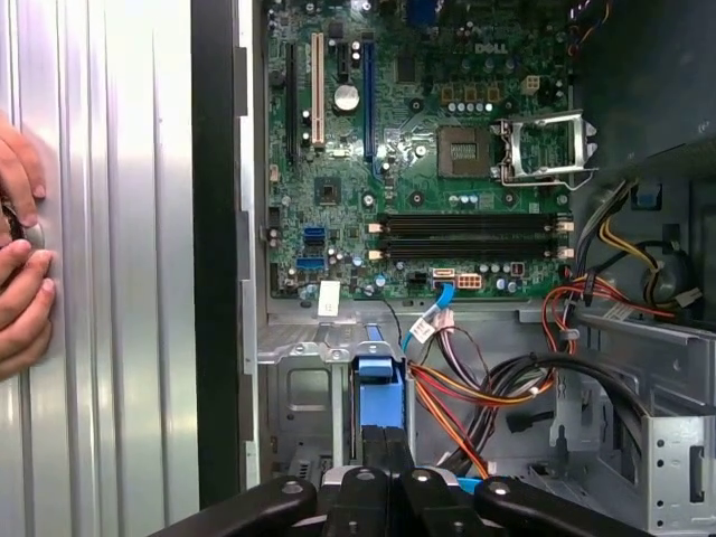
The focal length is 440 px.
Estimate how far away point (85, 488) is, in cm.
37.8
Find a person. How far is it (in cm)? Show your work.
Pixel: (20, 168)
Opposite edges: (28, 138), (28, 367)
Span in pixels = 367 − 138 = 229 px
True span ≈ 18.9 cm
Distance = focal length × true span / span in pixels = 440 × 18.9 / 229 = 36.3 cm
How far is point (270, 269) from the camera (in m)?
0.353
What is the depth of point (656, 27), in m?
0.267
